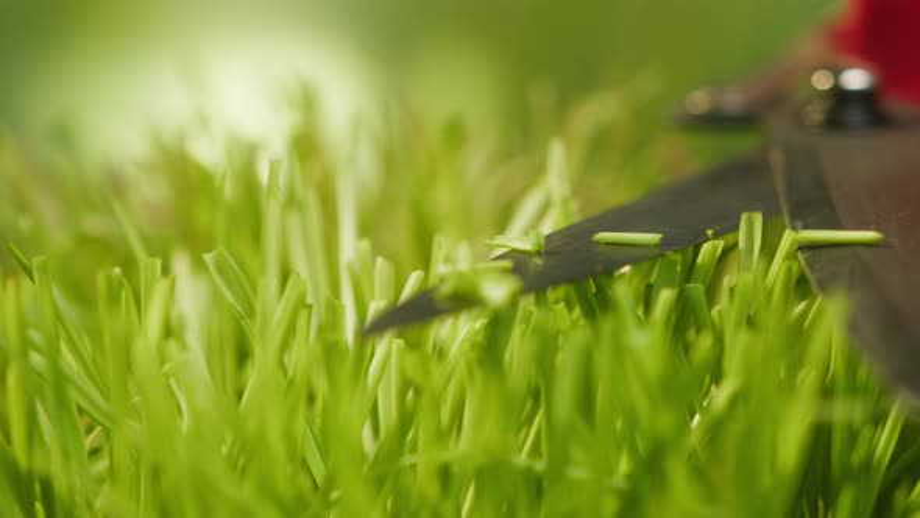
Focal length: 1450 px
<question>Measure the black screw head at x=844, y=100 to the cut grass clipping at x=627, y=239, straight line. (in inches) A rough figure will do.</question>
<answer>4 inches</answer>
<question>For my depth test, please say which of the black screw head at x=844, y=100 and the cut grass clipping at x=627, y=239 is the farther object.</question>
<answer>the black screw head</answer>
